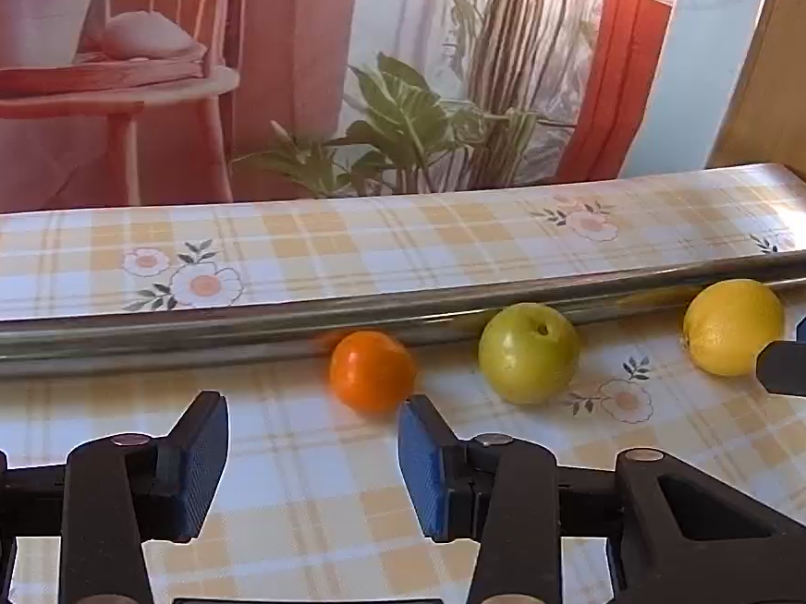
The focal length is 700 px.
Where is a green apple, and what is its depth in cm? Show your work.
Position in the image: (530, 344)
Edge pixels: (493, 388), (563, 318)
Size in the image = sqrt((563 - 493)**2 + (388 - 318)**2) = 99 px
Real size ~ 4.6 cm
Distance = focal length * real size / size in the image = 700 * 4.6 / 99 = 32.5 cm
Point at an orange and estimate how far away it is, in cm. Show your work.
Position in the image: (370, 372)
Edge pixels: (329, 372), (415, 372)
Size in the image = 415 - 329 = 86 px
Real size ~ 3.8 cm
Distance = focal length * real size / size in the image = 700 * 3.8 / 86 = 30.9 cm
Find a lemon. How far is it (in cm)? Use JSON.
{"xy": [735, 319], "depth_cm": 31.4}
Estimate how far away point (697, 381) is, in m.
0.335
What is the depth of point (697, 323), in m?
0.328
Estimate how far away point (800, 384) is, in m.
0.189
